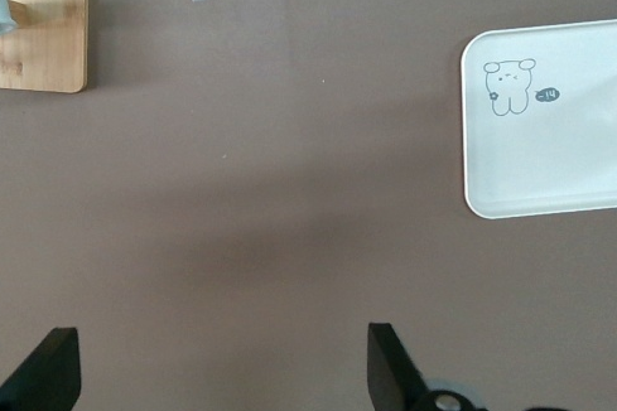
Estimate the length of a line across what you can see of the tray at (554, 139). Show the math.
Real size ≈ 21.8 cm
Edges: (558, 26), (564, 211)
Size in pixels = √((564 − 558)² + (211 − 26)²) = 185 px
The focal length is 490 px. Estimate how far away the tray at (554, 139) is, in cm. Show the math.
Depth = focal length × real size / size in pixels = 490 × 21.8 / 185 = 57.7 cm
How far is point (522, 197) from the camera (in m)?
0.58
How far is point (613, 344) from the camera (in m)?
0.61
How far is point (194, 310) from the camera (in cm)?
60.4
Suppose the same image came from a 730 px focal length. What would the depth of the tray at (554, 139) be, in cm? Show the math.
Depth = focal length × real size / size in pixels = 730 × 21.8 / 185 = 86.0 cm
